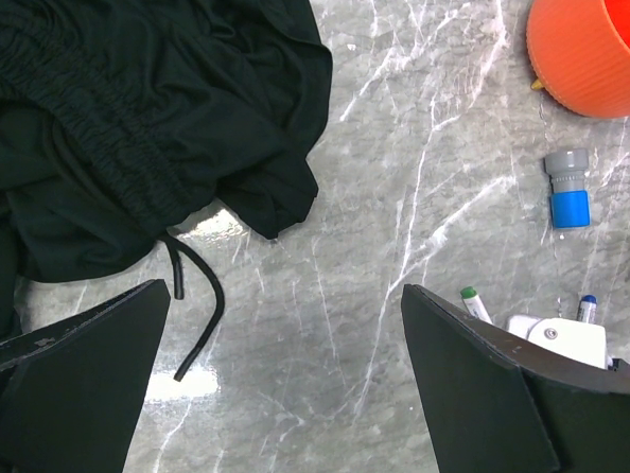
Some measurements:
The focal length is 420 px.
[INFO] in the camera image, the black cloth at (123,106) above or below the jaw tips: Above.
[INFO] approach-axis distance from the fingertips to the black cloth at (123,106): 15.8 cm.
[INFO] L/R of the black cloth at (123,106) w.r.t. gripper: Left.
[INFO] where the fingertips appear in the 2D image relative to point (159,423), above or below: Above.
